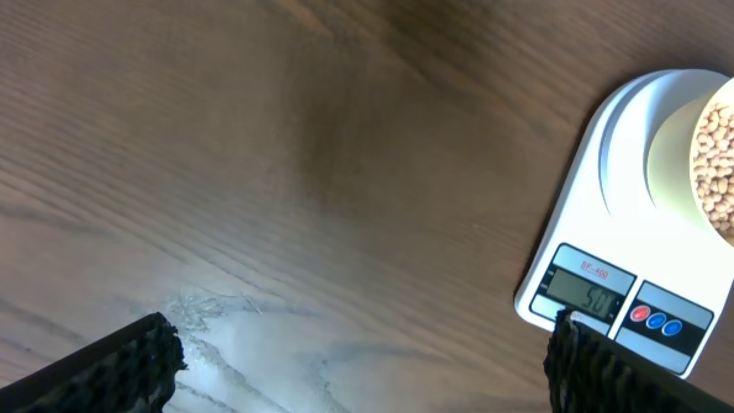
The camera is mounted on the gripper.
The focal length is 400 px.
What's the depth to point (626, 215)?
27.9 cm from the camera.

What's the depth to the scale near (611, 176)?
27.4 cm from the camera.

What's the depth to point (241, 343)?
26.6 cm from the camera.

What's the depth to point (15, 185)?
24.6 cm from the camera.

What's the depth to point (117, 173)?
25.5 cm from the camera.

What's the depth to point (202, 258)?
26.3 cm from the camera.

